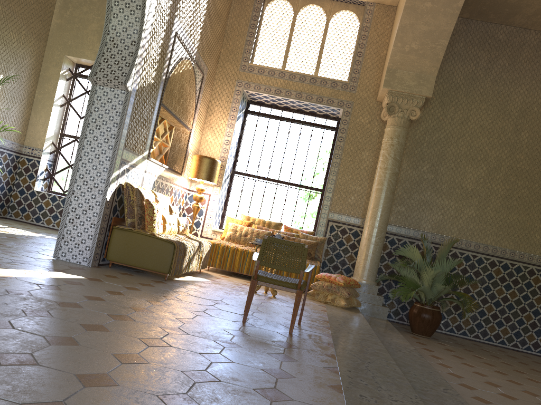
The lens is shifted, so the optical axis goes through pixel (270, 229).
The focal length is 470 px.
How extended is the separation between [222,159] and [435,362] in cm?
764

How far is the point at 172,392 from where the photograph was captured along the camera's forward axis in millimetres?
3305

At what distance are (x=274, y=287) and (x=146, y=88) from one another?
15.5 ft

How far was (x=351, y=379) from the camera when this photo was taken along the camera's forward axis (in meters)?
4.66

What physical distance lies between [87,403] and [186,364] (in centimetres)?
121

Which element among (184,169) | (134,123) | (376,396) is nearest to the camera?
(376,396)

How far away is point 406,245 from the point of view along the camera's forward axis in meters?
12.5

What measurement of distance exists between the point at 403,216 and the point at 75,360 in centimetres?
1036

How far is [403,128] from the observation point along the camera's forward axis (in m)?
11.7

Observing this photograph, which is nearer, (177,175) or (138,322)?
(138,322)

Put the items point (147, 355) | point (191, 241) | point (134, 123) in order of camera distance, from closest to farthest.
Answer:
point (147, 355), point (134, 123), point (191, 241)

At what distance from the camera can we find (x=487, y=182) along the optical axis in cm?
1231

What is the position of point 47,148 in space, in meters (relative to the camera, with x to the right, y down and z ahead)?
(-6.50, -2.34, 13.65)

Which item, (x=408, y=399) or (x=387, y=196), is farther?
(x=387, y=196)

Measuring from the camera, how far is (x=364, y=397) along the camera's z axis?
4160mm

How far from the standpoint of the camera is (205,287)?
8707 mm

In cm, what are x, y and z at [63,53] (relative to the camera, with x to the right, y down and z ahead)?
(-597, -505, 1347)

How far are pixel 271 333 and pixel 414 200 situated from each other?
25.7ft

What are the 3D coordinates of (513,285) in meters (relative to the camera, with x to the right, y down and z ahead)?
(6.33, 1.49, 12.18)

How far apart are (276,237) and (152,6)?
4824mm

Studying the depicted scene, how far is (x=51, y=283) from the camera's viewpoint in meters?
6.03

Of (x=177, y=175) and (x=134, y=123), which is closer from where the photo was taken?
(x=134, y=123)

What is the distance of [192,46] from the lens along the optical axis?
420 inches
